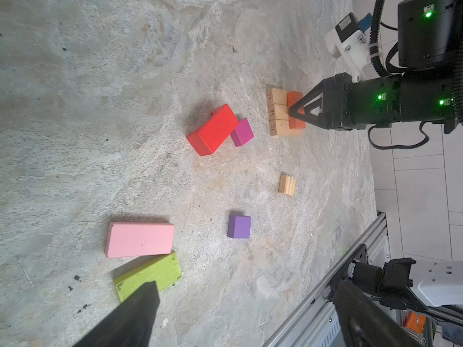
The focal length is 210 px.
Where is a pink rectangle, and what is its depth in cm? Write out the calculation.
Position in the image: (134, 239)
Edges: (139, 223), (139, 255)
Apparent span = 255 - 223 = 32 px
Real span: about 3.0 cm
Distance = focal length * real span / apparent span = 210 * 3.0 / 32 = 19.7 cm
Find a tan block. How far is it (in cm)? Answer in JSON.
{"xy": [277, 109], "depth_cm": 35.5}
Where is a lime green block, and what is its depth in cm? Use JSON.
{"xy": [161, 270], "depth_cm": 22.0}
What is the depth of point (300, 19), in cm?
44.1
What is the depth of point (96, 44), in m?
0.203
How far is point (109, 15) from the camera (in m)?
0.210
